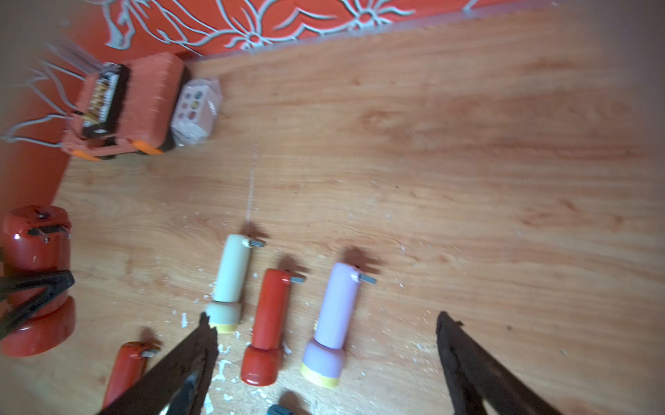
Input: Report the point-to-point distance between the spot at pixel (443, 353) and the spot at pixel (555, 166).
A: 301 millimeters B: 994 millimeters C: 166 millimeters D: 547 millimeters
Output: A
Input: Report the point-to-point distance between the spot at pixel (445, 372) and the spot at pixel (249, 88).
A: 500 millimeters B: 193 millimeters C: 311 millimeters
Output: A
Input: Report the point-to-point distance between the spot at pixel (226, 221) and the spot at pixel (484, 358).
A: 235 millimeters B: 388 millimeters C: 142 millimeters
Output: B
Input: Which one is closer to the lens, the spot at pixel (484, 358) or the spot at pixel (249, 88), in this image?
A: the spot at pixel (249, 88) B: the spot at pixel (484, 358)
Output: B
